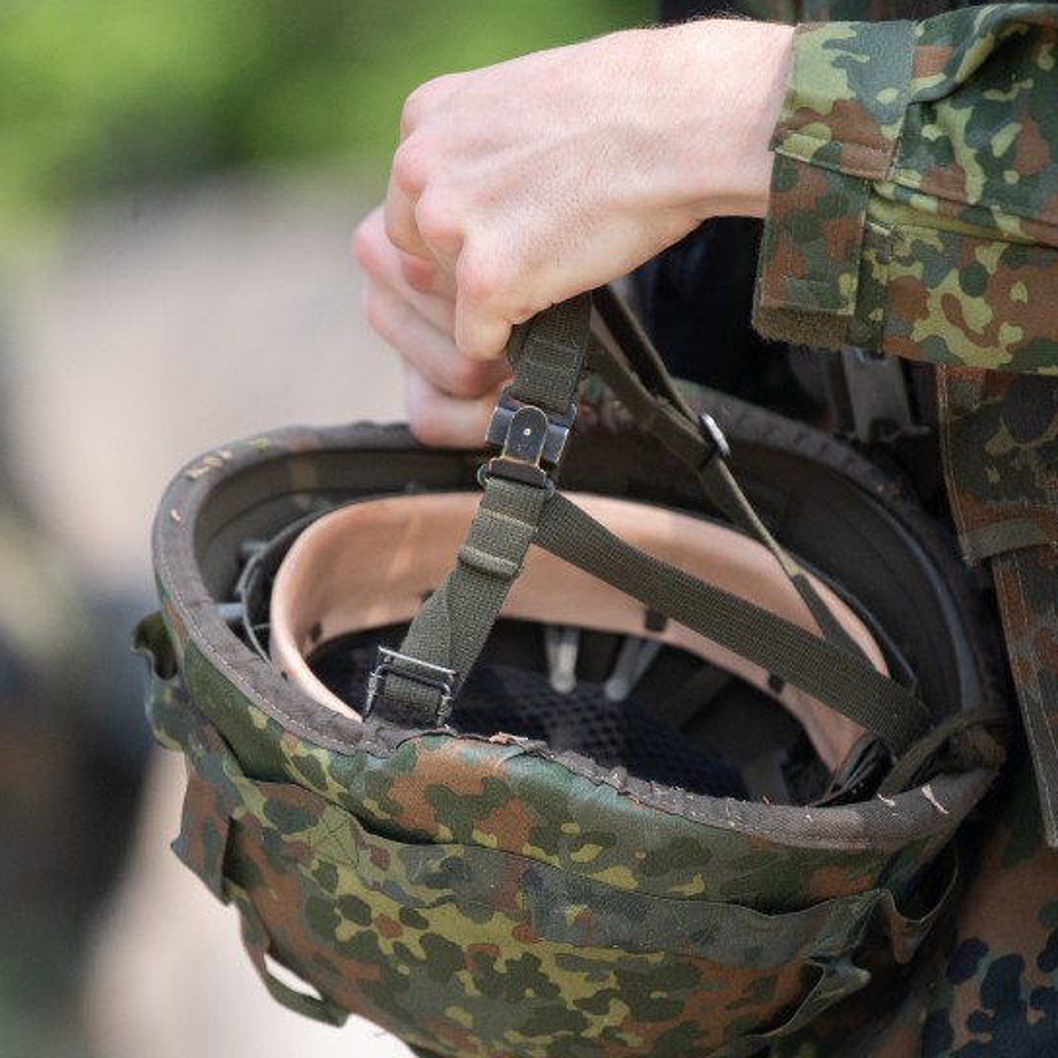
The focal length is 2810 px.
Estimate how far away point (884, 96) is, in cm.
86.3
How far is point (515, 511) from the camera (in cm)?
95.1
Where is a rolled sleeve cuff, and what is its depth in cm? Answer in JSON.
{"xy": [835, 181], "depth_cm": 86.7}
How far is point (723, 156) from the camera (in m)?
0.888
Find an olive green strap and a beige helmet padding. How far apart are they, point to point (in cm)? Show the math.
Olive green strap: pixel (608, 558), depth ≈ 97.0 cm
Beige helmet padding: pixel (552, 589), depth ≈ 109.2 cm
Difference across the image ≈ 1.9 cm
Depth difference = 109.2 - 97.0 = 12.2 cm
Distance = √(difference across the image² + depth difference²) = √(1.9² + 12.2²) = 12.3 cm
